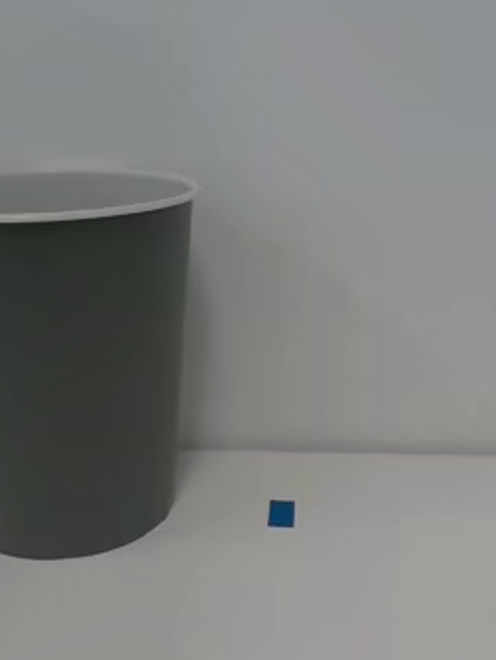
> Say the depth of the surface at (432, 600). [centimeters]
45.9
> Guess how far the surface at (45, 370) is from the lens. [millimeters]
442
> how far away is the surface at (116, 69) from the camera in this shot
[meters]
0.572
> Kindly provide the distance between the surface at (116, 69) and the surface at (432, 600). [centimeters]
42.2
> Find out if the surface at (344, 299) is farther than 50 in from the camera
No
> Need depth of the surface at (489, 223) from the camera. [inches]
23.5
